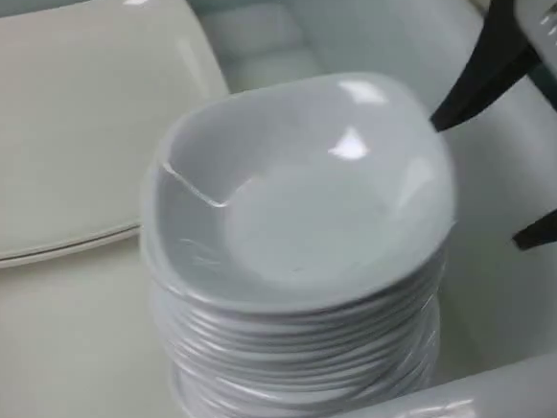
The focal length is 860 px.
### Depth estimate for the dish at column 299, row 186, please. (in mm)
The dish at column 299, row 186 sits about 393 millimeters away.

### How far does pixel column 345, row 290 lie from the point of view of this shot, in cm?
Its depth is about 32.7 centimeters.

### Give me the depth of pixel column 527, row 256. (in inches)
I'd say 15.9 inches.

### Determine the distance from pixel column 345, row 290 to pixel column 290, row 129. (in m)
Estimated: 0.104 meters.

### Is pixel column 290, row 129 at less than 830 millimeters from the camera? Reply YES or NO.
YES.

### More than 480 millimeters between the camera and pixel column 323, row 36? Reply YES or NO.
YES.

